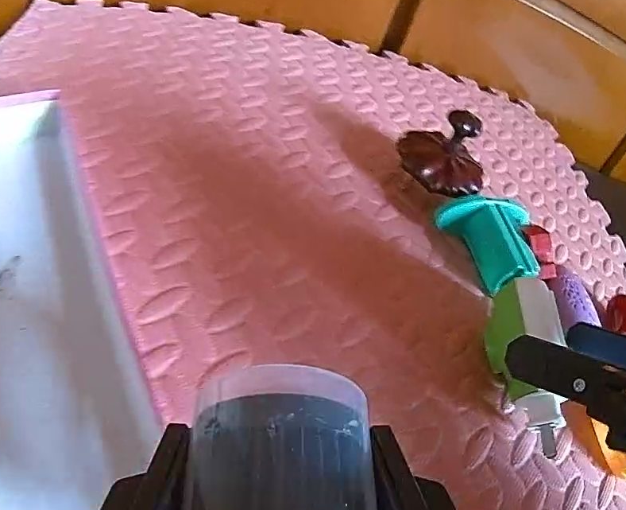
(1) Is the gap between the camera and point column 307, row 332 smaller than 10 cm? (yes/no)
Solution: no
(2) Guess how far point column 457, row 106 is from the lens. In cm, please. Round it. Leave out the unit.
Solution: 46
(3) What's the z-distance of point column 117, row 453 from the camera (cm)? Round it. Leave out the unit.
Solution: 16
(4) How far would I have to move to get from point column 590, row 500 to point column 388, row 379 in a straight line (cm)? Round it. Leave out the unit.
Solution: 14
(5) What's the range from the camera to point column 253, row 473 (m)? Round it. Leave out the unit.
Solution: 0.08
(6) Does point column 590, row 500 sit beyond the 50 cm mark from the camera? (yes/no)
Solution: no
